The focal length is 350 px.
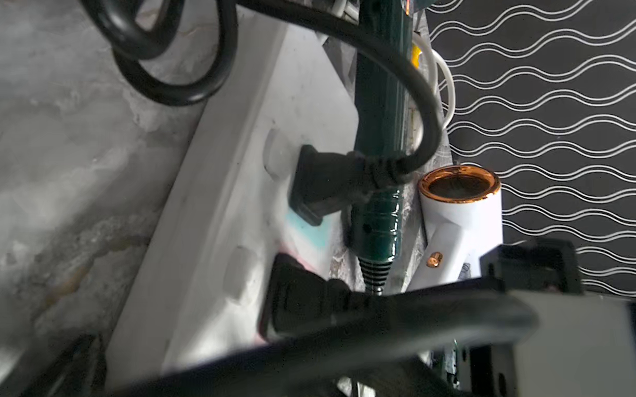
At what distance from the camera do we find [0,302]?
0.232 ft

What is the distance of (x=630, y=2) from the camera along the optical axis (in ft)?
1.55

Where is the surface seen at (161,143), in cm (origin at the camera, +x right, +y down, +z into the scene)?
(-5.3, -1.7, 10.9)

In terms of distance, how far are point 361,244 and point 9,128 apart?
19.7 cm

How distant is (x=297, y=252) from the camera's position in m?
0.14

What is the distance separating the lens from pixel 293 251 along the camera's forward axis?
13.9cm

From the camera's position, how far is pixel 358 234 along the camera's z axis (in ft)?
0.77

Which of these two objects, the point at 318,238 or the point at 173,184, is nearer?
the point at 173,184

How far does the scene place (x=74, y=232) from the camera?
8.5 cm

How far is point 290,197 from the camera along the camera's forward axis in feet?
0.45

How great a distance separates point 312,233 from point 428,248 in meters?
0.28

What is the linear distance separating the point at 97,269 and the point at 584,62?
624 millimetres

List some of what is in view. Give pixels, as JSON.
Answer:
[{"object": "blurred cord", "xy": [235, 377]}]

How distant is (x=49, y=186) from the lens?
0.08 meters

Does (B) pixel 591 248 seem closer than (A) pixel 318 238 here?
No

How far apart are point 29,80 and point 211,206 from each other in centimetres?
5.8

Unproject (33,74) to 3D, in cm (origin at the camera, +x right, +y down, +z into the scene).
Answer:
(-7.1, -2.9, 7.2)

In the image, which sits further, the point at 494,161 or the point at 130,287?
the point at 494,161
